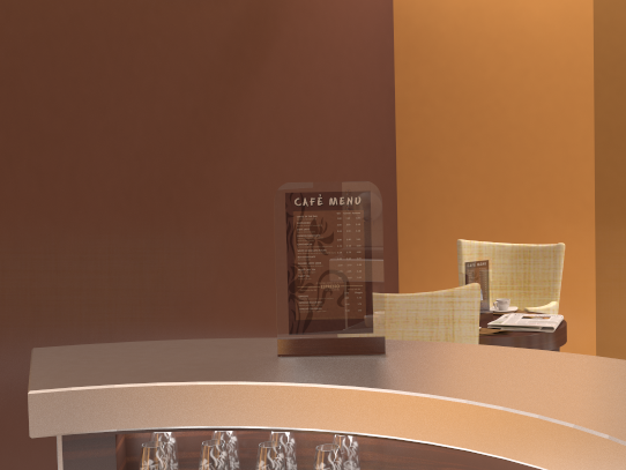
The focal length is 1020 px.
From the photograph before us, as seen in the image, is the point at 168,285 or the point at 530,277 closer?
the point at 168,285

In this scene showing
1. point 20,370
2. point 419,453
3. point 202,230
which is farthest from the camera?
point 202,230

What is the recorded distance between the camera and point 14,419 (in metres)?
4.28

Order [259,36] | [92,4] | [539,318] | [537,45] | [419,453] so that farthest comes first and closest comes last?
1. [537,45]
2. [259,36]
3. [539,318]
4. [92,4]
5. [419,453]

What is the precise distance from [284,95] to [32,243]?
231cm

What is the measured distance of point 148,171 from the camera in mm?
5186

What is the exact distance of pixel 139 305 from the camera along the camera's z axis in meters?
5.14

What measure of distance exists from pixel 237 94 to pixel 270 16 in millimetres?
596

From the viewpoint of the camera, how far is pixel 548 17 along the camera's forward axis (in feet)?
21.7

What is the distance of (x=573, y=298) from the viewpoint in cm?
669

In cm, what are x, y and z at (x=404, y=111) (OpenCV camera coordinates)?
(66, -89, 733)

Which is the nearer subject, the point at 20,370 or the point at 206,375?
the point at 206,375

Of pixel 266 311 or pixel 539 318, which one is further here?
pixel 266 311

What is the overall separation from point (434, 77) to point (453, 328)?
3.28m

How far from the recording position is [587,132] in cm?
653

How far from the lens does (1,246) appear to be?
4.19 meters

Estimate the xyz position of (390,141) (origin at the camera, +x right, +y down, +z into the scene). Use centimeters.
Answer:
(56, -67, 734)

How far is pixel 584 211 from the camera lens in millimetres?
6585

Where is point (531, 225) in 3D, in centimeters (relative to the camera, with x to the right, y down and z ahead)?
(148, -6, 682)

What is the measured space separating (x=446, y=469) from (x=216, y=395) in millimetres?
523

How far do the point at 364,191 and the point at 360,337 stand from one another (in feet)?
1.16

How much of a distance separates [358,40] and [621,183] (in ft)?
6.62

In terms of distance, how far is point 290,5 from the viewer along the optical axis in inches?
248
